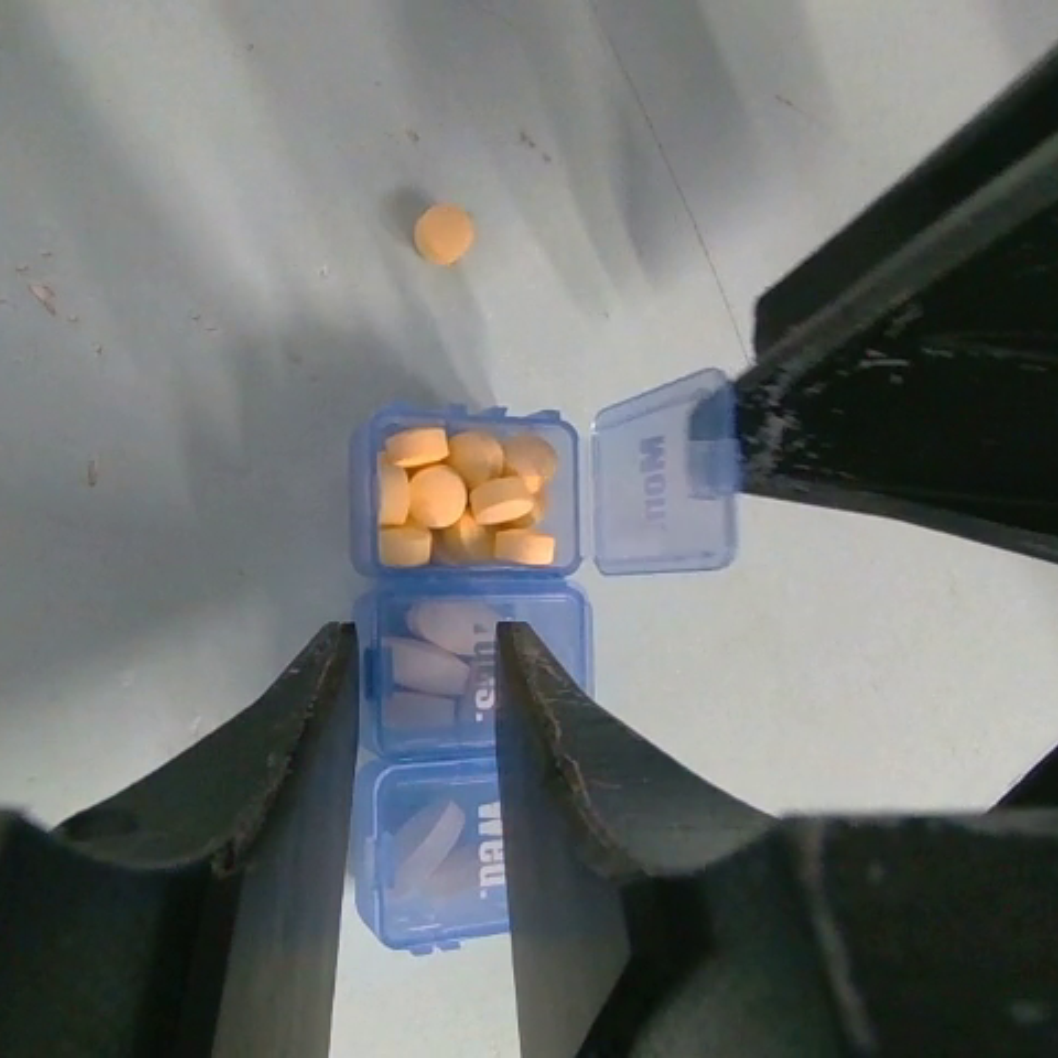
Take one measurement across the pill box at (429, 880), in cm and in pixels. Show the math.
Physical size ~ 3.0 cm
Endpoints: (425, 763), (432, 951)
Size in pixels = sqrt((432 - 425)**2 + (951 - 763)**2) = 188 px
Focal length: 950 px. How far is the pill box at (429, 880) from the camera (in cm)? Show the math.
Depth = focal length * physical size / size in pixels = 950 * 3.0 / 188 = 15.2 cm
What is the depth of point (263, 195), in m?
0.17
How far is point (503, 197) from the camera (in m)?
0.19
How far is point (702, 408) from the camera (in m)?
0.14
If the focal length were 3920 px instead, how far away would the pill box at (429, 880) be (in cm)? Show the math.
Depth = focal length * physical size / size in pixels = 3920 * 3.0 / 188 = 62.6 cm
